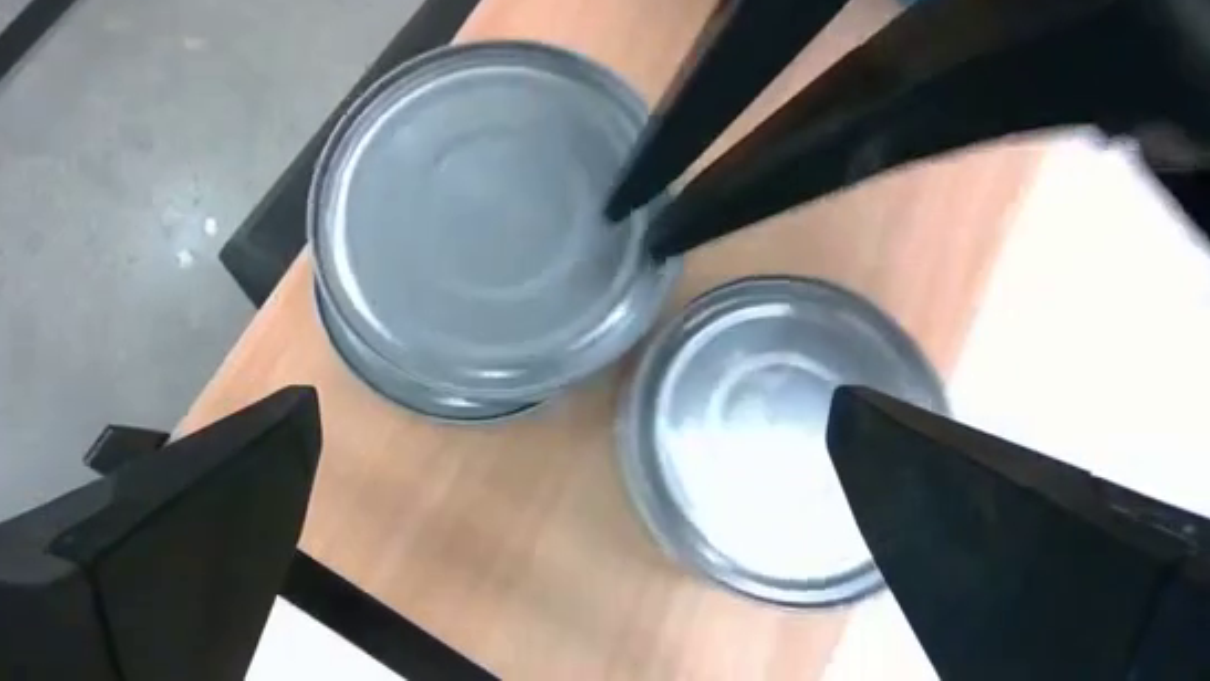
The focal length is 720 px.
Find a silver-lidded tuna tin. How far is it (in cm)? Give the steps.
Location: (775, 339)
Edges: (719, 579), (828, 285)
Span in pixels = √((828 − 719)² + (579 − 285)²) = 314 px
Actual span ≈ 7.7 cm
Distance from the camera = focal length × actual span / span in pixels = 720 × 7.7 / 314 = 17.7 cm
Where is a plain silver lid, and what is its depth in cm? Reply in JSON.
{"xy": [489, 284], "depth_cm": 15.8}
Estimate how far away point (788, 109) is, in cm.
12.1
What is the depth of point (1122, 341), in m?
0.24
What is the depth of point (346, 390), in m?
0.22
